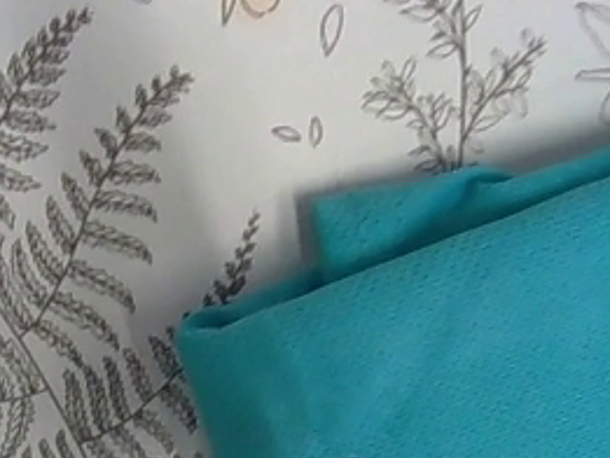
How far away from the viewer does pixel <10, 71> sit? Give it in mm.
158 mm
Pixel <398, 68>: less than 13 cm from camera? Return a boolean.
False
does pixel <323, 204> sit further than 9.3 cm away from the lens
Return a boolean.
True
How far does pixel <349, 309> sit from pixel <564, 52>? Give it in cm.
6.5 cm
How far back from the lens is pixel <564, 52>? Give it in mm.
181 mm
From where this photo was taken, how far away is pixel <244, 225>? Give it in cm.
17.3 cm
